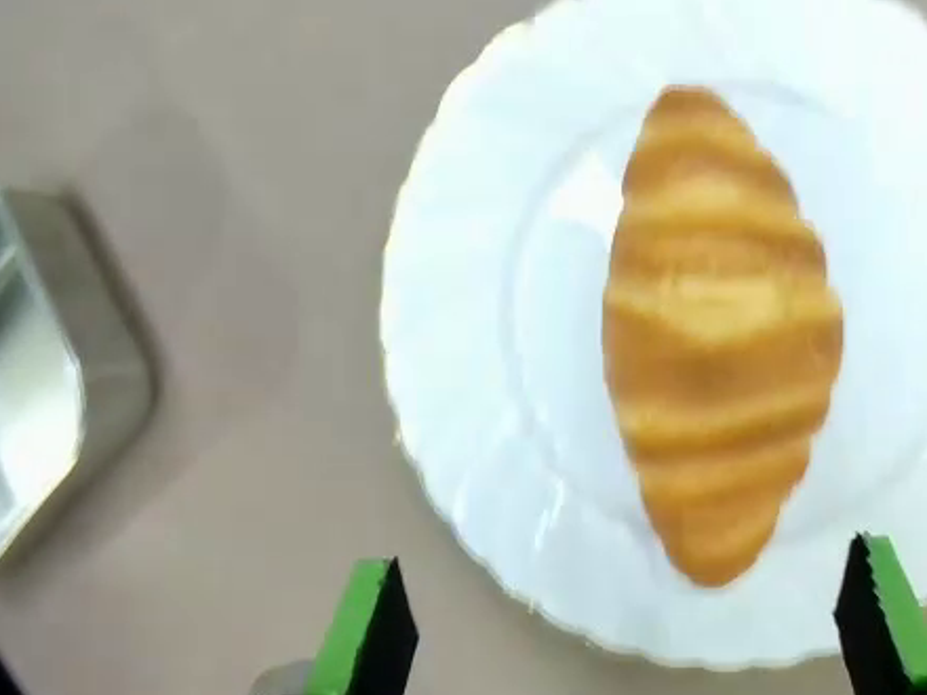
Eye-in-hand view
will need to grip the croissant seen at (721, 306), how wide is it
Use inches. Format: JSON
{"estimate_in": 2.6}

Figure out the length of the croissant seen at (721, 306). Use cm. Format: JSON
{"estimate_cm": 14.2}

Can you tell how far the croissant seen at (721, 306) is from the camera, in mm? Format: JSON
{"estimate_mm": 194}

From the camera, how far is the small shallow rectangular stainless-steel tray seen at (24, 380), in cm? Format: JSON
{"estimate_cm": 28.8}

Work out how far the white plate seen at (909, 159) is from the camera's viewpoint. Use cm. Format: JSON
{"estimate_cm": 21.7}

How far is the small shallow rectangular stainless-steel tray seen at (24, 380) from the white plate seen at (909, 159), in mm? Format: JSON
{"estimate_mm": 369}

